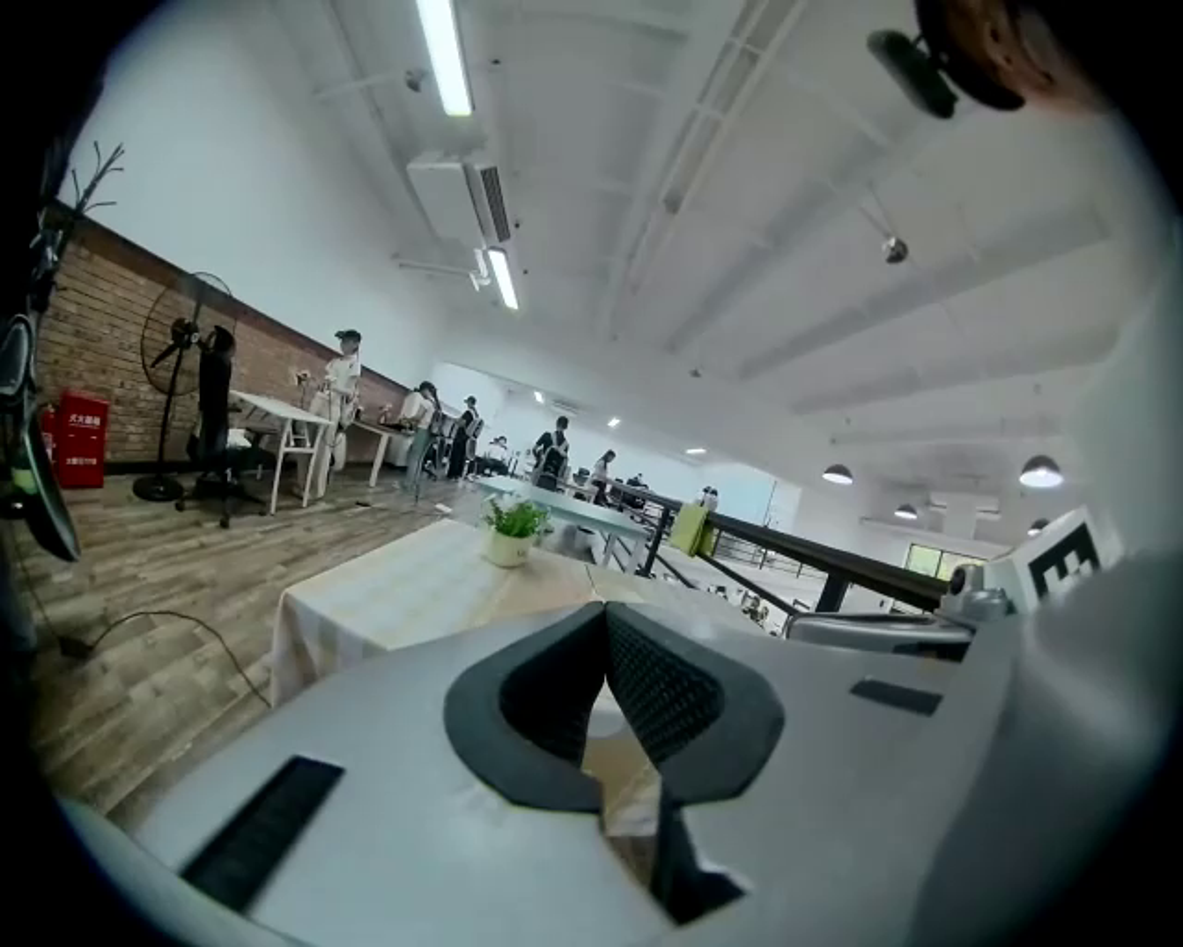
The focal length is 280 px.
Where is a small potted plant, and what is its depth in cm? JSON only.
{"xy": [514, 528], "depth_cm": 64.6}
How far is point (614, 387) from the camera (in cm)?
454.3
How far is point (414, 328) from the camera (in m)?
3.435
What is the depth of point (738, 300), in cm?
277.6
